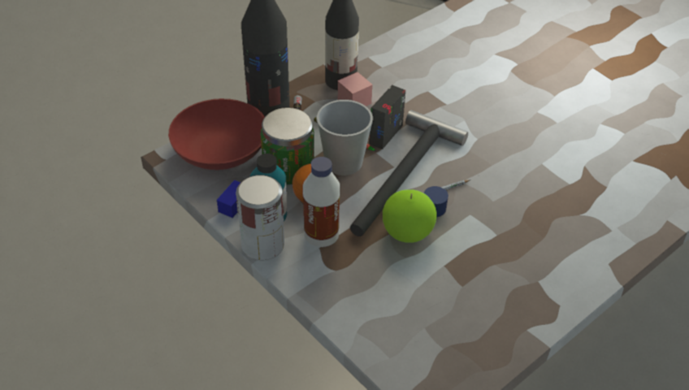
Prompt: What depth does the camera see the cube at pixel (x=355, y=89) at in metres? Round it.
Response: 1.5

Prompt: What's the z-distance of the jar at pixel (x=288, y=140) from the camera in metres? Round it.
Response: 1.3

Prompt: How far is the spot at (x=543, y=138) from where the picture was taken in metres? Round it.
Response: 1.5

Prompt: Looking at this photo, what's the depth of the bowl at pixel (x=217, y=133) in metres? Round it.
Response: 1.5

Prompt: Distance of the bottle at pixel (x=321, y=204) from the lens in metres? Round it.
Response: 1.3

Prompt: Measured from the camera, is the spot at (x=353, y=75) farther than the spot at (x=180, y=101)?
Response: no

Prompt: What is the depth value of the spot at (x=173, y=139) in metres? Round it.
Response: 1.4

Prompt: closer one? the spot at (x=10, y=176) / the spot at (x=459, y=184)
Response: spot at (x=459, y=184)

